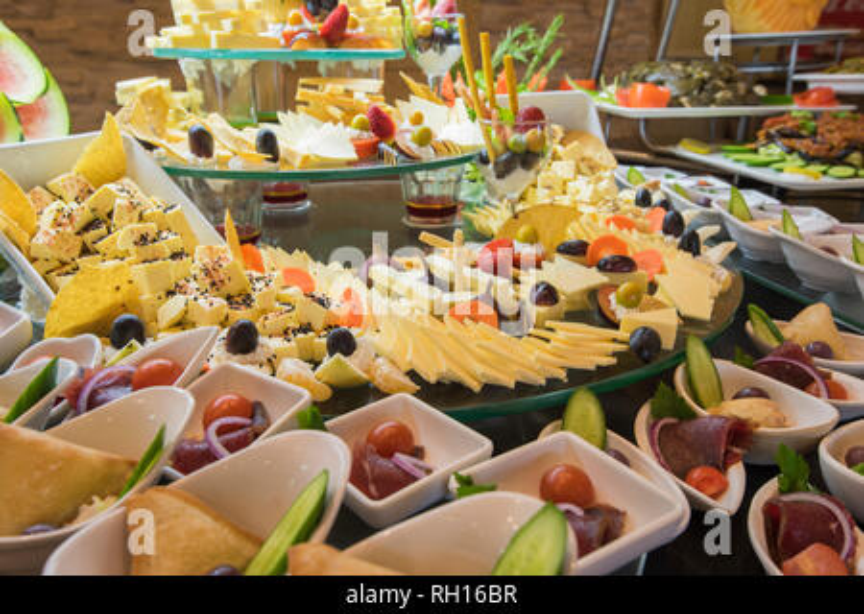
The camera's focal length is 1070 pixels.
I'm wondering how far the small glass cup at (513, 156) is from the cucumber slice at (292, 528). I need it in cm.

about 46.0 centimetres

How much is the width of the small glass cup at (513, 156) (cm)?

about 6.4 centimetres

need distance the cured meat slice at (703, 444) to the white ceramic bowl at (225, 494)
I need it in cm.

about 22.3 centimetres

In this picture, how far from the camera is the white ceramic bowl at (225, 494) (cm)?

about 42.0 centimetres

